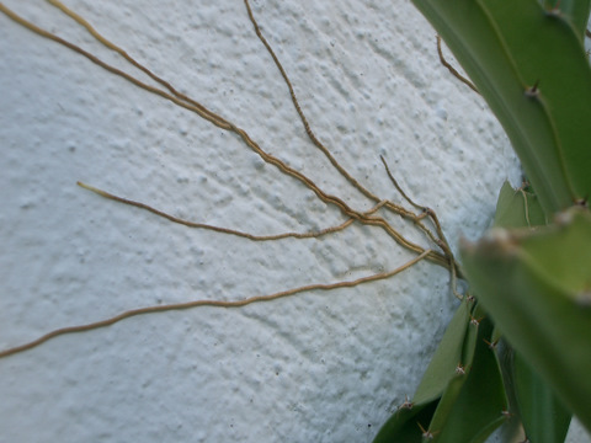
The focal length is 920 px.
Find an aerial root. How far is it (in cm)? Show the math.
Location: (453, 69)
Opposite edges: (436, 36), (478, 94)
Span in the image = √((478 - 436)² + (94 - 36)²) = 72 px
Real span ≈ 3.2 cm
Depth = focal length · real span / span in the image = 920 · 3.2 / 72 = 40.9 cm
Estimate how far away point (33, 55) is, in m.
0.301
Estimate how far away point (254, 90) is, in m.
0.348
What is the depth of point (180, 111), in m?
0.328
